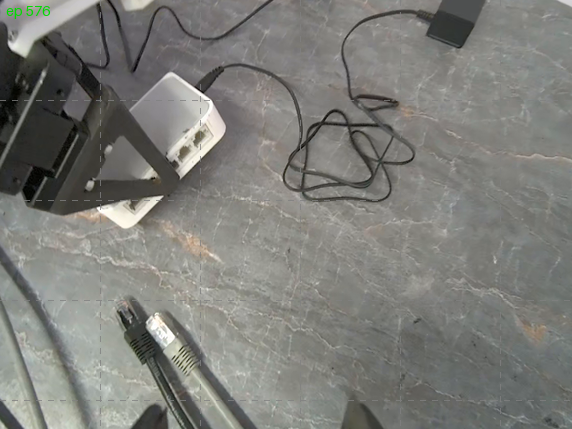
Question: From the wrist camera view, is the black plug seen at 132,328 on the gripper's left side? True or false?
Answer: true

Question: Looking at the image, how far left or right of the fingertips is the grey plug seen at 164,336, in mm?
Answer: left: 57 millimetres

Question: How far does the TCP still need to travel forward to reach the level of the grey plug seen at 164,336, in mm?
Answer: 112 millimetres

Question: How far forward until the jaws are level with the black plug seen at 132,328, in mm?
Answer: 115 millimetres

